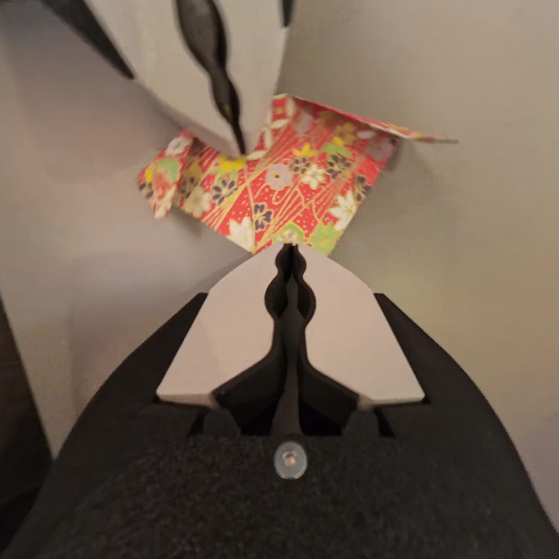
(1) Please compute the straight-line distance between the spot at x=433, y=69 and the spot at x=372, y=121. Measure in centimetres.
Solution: 5.4 centimetres.
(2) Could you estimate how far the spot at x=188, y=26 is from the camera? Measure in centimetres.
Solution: 14.7 centimetres.
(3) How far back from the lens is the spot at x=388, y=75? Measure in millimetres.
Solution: 153 millimetres.
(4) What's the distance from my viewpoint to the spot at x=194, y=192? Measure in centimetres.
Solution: 14.6 centimetres.
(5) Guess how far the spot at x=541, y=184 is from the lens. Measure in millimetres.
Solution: 149 millimetres.
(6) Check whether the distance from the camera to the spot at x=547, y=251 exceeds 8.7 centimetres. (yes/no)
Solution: Yes.
